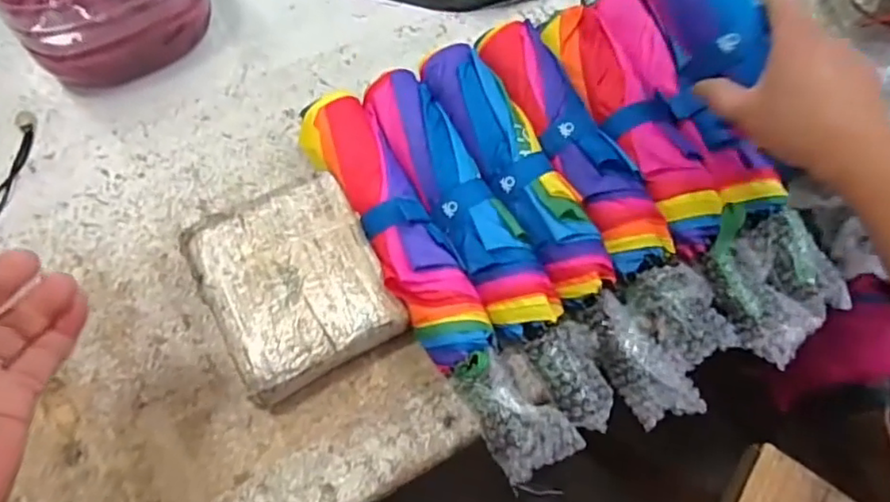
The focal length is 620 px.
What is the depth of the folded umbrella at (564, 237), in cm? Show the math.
Edge pixels: (450, 46), (670, 412)
True span ≈ 32.6 cm
Apparent span = √((670 − 450)² + (412 − 46)²) = 427 px
Depth = focal length × true span ÷ apparent span = 620 × 32.6 ÷ 427 = 47.3 cm
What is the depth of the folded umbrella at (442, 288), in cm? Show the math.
Edge pixels: (336, 92), (559, 460)
True span ≈ 31.6 cm
Apparent span = √((559 − 336)² + (460 − 92)²) = 430 px
Depth = focal length × true span ÷ apparent span = 620 × 31.6 ÷ 430 = 45.6 cm
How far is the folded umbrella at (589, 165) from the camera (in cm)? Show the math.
Edge pixels: (502, 26), (654, 263)
True span ≈ 21.9 cm
Apparent span = √((654 − 502)² + (263 − 26)²) = 282 px
Depth = focal length × true span ÷ apparent span = 620 × 21.9 ÷ 282 = 48.1 cm
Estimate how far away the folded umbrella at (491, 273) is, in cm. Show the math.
Edge pixels: (395, 69), (581, 427)
True span ≈ 30.5 cm
Apparent span = √((581 − 395)² + (427 − 69)²) = 403 px
Depth = focal length × true span ÷ apparent span = 620 × 30.5 ÷ 403 = 46.9 cm
